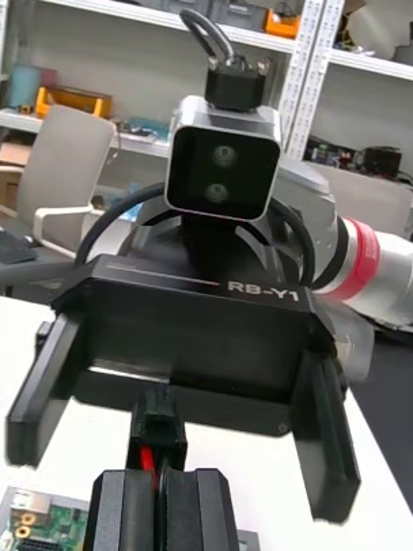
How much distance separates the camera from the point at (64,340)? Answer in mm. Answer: ~209 millimetres
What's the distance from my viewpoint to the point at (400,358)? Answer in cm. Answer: ~295.4 centimetres
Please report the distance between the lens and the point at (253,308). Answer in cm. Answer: ~21.9 centimetres
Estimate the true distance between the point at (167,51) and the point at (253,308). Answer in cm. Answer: ~274.1 centimetres
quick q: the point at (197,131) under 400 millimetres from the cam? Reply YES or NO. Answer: YES
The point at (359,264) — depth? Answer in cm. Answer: ~40.8 centimetres
